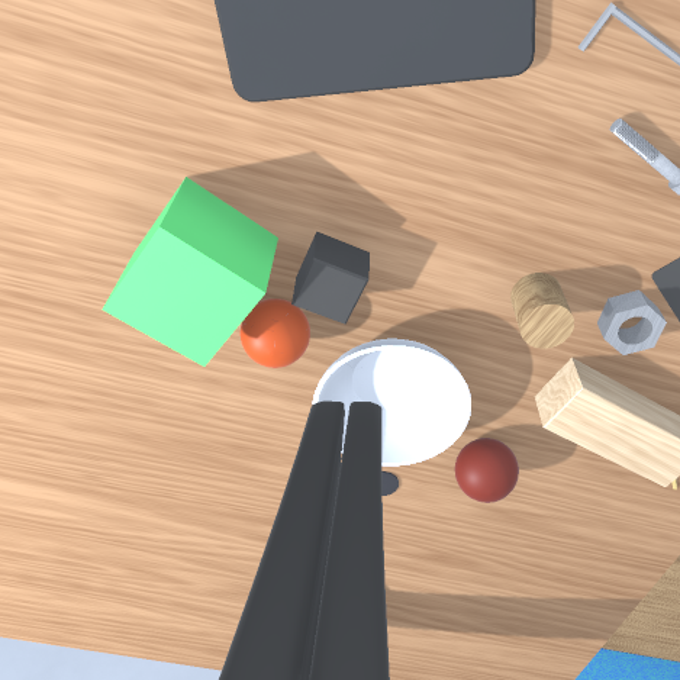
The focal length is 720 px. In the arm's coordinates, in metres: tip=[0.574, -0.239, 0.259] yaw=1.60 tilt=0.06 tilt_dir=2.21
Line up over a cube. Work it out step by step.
Cube: pixel (195, 274)
Spot straight below the gripper: (364, 26)
Gap right in the picture ≈ -0.085 m
Gap up in the picture ≈ -0.103 m
Picture right, in the arm's axes = (cos(yaw), sin(yaw)) = (cos(1.60), sin(1.60)) = (-0.029, 1.000)
Picture up, in the arm's axes = (-sin(yaw), cos(yaw)) = (-1.000, -0.029)
Move = gap right × picture right + gap up × picture up = -0.085 × (-0.029, 1.000) + (-0.103) × (-1.000, -0.029) = (0.105, -0.082) m
Goal = tip + move = (0.574, -0.239) + (0.105, -0.082) = (0.679, -0.321) m
Length of the move = √(0.105² + (-0.082)²) = 0.133 m
Already lined up (within 0.02 m)? 0.133 ≥ 0.02, so no
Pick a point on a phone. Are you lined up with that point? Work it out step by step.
Phone: pixel (371, 35)
Spot straight below the gripper: (364, 26)
Gap right in the picture ≈ 0.004 m
Gap up in the picture ≈ -0.004 m
Picture right, in the arm's axes = (cos(yaw), sin(yaw)) = (cos(1.60), sin(1.60)) = (-0.029, 1.000)
Picture up, in the arm's axes = (-sin(yaw), cos(yaw)) = (-1.000, -0.029)
Move = gap right × picture right + gap up × picture up = 0.004 × (-0.029, 1.000) + (-0.004) × (-1.000, -0.029) = (0.004, 0.004) m
Goal = tip + move = (0.574, -0.239) + (0.004, 0.004) = (0.578, -0.235) m
Length of the move = √(0.004² + 0.004²) = 0.006 m
Lined up (within 0.02 m)? 0.006 < 0.02, so yes
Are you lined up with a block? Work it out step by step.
Block: pixel (331, 279)
Spot straight below the gripper: (364, 26)
Gap right in the picture ≈ -0.021 m
Gap up in the picture ≈ -0.121 m
Picture right, in the arm's axes = (cos(yaw), sin(yaw)) = (cos(1.60), sin(1.60)) = (-0.029, 1.000)
Picture up, in the arm's axes = (-sin(yaw), cos(yaw)) = (-1.000, -0.029)
Move = gap right × picture right + gap up × picture up = -0.021 × (-0.029, 1.000) + (-0.121) × (-1.000, -0.029) = (0.122, -0.017) m
Goal = tip + move = (0.574, -0.239) + (0.122, -0.017) = (0.696, -0.256) m
Length of the move = √(0.122² + (-0.017)²) = 0.123 m
Lined up (within 0.02 m)? 0.123 ≥ 0.02, so no
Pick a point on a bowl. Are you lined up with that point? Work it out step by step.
Bowl: pixel (403, 395)
Spot straight below the gripper: (364, 26)
Gap right in the picture ≈ 0.019 m
Gap up in the picture ≈ -0.227 m
Picture right, in the arm's axes = (cos(yaw), sin(yaw)) = (cos(1.60), sin(1.60)) = (-0.029, 1.000)
Picture up, in the arm's axes = (-sin(yaw), cos(yaw)) = (-1.000, -0.029)
Move = gap right × picture right + gap up × picture up = 0.019 × (-0.029, 1.000) + (-0.227) × (-1.000, -0.029) = (0.226, 0.026) m
Goal = tip + move = (0.574, -0.239) + (0.226, 0.026) = (0.800, -0.213) m
Length of the move = √(0.226² + 0.026²) = 0.227 m
Lined up (within 0.02 m)? 0.227 ≥ 0.02, so no
